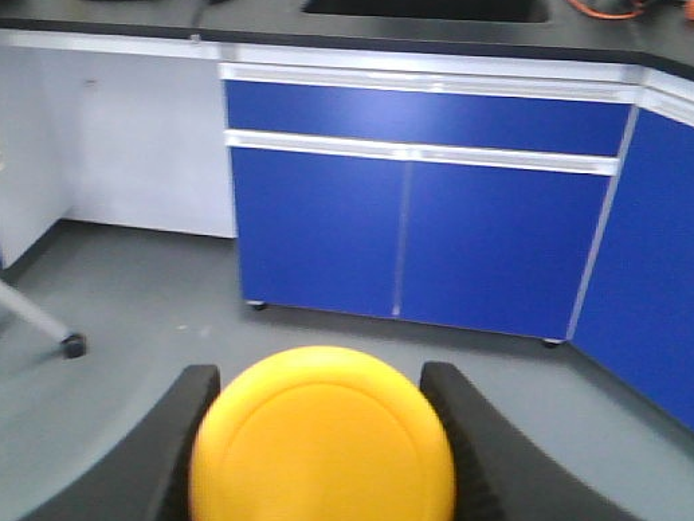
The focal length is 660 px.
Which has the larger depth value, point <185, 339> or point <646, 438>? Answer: Point <185, 339>
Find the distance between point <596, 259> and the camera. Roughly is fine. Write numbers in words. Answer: One hundred forty-five centimetres
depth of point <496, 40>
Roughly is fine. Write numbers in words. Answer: One hundred twenty-one centimetres
